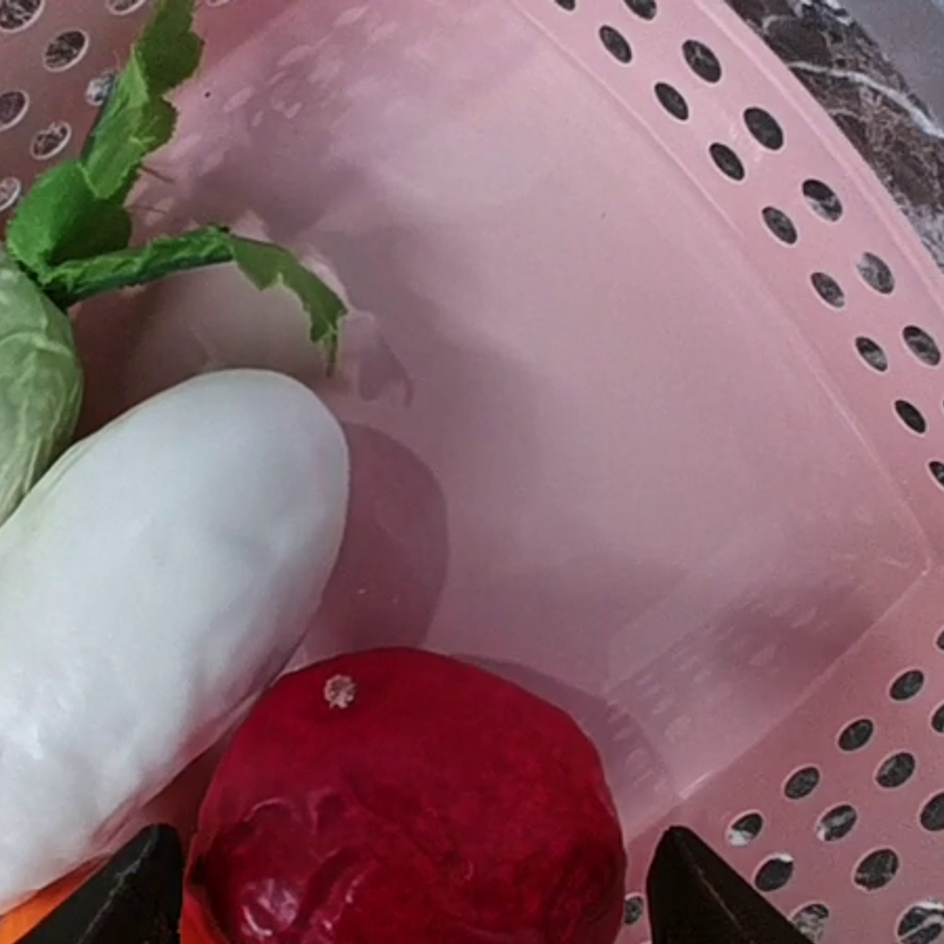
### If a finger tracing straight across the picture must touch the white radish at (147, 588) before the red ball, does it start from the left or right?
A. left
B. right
A.

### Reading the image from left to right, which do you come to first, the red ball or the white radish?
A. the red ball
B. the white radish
B.

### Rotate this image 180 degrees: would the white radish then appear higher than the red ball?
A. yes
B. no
B.

